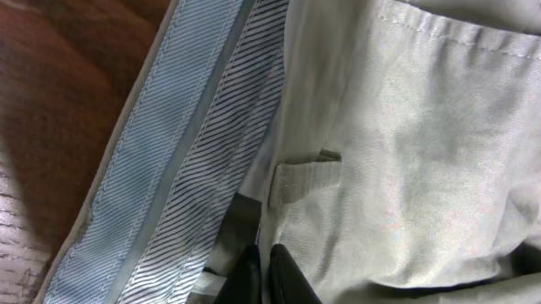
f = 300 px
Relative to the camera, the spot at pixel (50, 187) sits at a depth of 3.0 in.
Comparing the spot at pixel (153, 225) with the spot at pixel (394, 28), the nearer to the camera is the spot at pixel (153, 225).
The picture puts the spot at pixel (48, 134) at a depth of 2.9 in.
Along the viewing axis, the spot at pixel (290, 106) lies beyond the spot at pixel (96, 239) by 0.9 in.
